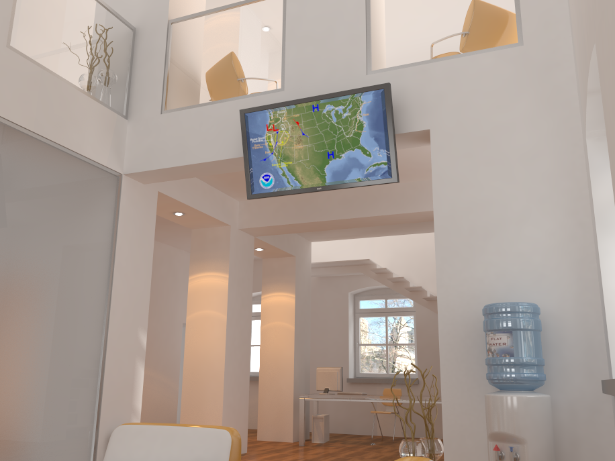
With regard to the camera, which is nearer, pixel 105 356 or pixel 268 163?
pixel 268 163

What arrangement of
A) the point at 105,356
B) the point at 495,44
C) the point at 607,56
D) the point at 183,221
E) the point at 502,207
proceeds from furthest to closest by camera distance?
the point at 183,221, the point at 105,356, the point at 495,44, the point at 502,207, the point at 607,56

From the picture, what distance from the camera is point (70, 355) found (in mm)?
5270

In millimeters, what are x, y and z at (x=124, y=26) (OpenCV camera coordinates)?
(-1966, -2193, 6350)

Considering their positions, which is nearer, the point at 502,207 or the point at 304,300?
the point at 502,207

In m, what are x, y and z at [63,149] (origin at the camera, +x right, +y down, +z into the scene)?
(-2.22, -0.74, 5.37)

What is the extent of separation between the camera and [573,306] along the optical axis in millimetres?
4218

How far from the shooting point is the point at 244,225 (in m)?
8.27

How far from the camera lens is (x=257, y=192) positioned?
535 cm

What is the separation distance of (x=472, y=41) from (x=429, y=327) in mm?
6841

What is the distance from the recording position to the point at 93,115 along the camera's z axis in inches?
227

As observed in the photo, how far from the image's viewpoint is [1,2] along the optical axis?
4851mm

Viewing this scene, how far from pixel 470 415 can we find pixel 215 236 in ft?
15.5

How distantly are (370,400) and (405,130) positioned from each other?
5.13m

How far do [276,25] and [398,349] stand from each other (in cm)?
894

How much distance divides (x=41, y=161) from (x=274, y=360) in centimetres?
572

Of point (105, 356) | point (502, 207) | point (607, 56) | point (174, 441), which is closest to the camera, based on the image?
point (607, 56)

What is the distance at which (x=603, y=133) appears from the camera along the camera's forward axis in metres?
4.09

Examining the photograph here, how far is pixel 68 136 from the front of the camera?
543 cm

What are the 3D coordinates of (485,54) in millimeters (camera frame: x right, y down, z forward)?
(1455, -1447, 4900)

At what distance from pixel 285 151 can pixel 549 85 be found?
2.20 metres

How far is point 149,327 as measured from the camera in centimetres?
1050

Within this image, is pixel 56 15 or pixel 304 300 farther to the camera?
pixel 304 300
